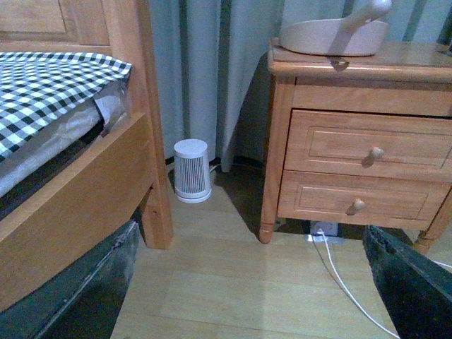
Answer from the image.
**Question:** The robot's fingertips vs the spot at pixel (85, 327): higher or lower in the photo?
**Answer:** higher

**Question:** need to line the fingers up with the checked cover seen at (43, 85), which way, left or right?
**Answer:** left

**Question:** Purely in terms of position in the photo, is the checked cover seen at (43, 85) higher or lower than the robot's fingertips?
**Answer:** higher

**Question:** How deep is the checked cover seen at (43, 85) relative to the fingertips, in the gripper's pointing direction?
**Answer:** ~30.1 cm

